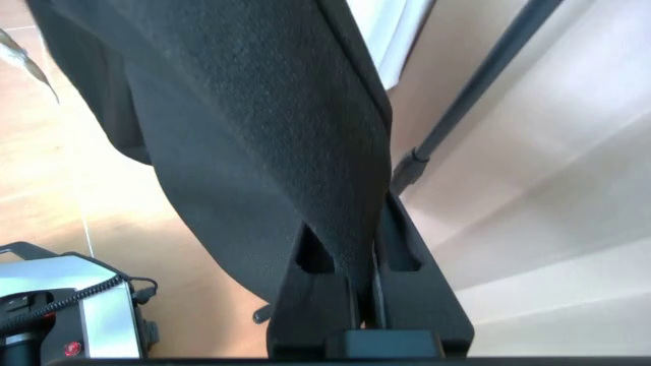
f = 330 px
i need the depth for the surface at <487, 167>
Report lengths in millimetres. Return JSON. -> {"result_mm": 613}
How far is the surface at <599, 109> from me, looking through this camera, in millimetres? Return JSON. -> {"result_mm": 421}
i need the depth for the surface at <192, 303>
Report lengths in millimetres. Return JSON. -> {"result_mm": 1014}
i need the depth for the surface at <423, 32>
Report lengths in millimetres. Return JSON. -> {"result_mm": 581}
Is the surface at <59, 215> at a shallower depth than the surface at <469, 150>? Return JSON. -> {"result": false}
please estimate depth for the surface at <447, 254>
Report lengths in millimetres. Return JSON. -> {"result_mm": 806}
